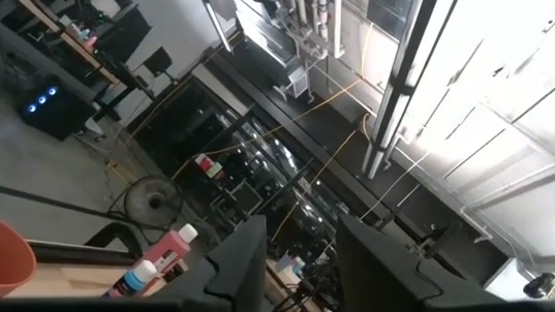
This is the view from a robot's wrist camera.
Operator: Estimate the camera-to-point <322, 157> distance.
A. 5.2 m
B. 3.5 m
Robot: A.
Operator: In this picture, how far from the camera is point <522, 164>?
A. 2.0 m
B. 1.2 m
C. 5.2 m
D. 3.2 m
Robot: D.
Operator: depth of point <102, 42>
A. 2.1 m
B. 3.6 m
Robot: B.
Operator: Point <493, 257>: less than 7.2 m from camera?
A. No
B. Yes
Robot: B.
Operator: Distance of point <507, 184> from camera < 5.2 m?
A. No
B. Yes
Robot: B.
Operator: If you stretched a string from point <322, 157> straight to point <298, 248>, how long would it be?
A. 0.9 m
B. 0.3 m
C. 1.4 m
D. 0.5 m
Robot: C.
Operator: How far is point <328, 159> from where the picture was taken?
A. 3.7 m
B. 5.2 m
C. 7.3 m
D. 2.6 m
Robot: B.
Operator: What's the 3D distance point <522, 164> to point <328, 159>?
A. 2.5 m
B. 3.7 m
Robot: A.
